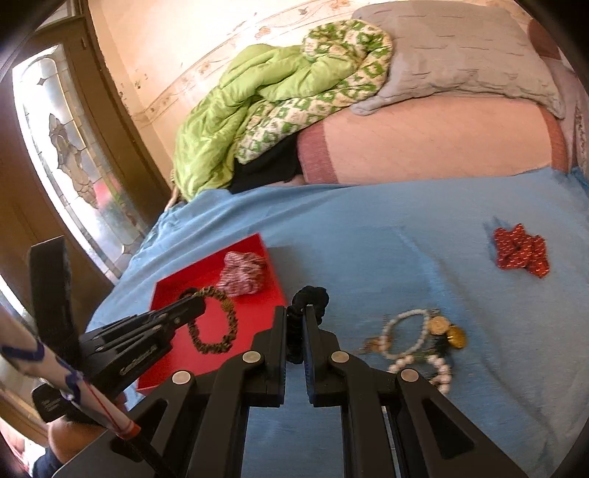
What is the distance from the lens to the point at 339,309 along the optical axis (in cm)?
26.5

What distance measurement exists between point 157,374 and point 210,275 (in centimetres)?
20.8

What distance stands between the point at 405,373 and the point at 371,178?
51.1cm

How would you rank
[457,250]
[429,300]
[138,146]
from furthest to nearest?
[138,146] → [457,250] → [429,300]

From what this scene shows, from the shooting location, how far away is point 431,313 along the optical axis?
8.19 inches

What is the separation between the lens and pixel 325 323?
0.845 feet

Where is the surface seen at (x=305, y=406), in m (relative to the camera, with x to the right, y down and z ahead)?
(0.015, 0.150, 0.186)

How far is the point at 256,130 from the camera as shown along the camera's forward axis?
56.8 centimetres

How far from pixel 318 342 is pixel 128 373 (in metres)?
0.111

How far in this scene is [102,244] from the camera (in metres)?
0.788

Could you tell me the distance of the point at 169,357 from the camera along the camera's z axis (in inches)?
11.11

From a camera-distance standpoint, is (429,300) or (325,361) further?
(429,300)

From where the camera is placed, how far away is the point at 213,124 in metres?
0.580

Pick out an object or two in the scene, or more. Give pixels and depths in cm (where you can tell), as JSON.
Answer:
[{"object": "tray", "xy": [257, 312], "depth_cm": 30.2}, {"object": "hair tie", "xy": [215, 323]}, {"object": "black scrunchie", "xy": [311, 296], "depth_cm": 12.9}, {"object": "glass door", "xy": [66, 154]}, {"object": "red dotted scrunchie", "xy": [521, 250]}, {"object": "green quilt", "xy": [265, 103], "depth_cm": 56.1}]

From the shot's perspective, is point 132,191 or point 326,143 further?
point 132,191

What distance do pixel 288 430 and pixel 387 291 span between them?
0.635 feet

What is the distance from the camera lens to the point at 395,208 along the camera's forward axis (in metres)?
0.374

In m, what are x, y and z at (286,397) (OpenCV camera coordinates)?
(-0.004, 0.148, 0.199)
